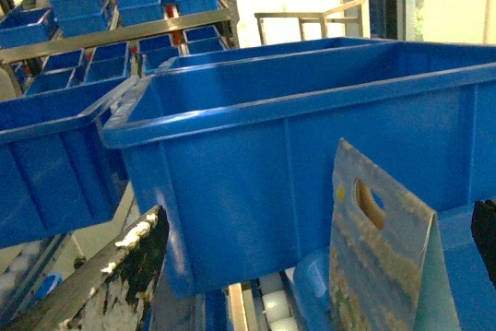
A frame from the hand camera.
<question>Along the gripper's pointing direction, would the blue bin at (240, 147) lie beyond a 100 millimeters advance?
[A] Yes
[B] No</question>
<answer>[A]</answer>
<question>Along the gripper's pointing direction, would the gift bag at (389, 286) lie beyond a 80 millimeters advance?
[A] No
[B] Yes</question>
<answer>[A]</answer>
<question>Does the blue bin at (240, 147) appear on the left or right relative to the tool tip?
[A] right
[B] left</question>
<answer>[B]</answer>
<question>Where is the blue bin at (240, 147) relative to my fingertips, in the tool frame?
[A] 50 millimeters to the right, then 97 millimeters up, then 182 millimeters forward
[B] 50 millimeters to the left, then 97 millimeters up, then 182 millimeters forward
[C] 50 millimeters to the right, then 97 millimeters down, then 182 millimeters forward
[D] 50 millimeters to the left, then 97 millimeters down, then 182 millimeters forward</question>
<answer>[D]</answer>
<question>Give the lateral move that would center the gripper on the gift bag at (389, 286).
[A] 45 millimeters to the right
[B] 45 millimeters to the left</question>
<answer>[A]</answer>
